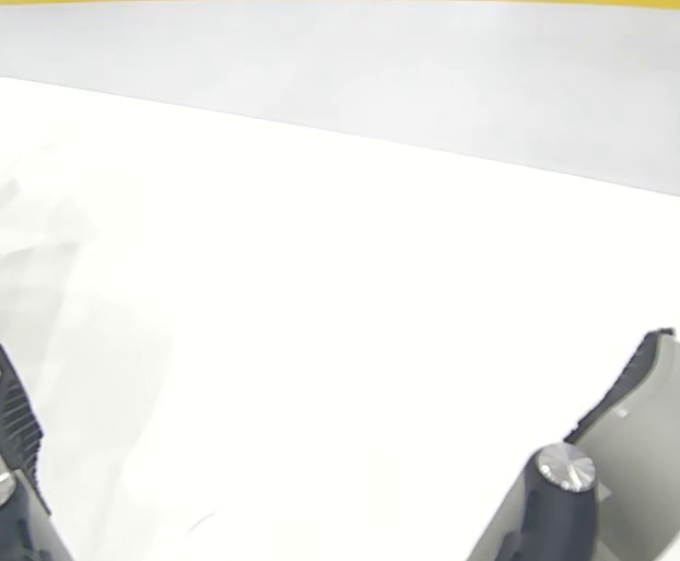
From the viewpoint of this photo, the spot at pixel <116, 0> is 249 centimeters away.
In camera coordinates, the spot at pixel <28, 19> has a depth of 259 centimeters.
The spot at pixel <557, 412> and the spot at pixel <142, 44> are 232 centimeters apart.
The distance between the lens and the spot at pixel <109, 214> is 44 centimeters.
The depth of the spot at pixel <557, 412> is 26 centimeters.
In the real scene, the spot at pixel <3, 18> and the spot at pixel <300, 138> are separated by 317 centimeters, point to point.
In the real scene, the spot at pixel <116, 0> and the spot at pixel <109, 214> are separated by 260 centimeters, point to point.
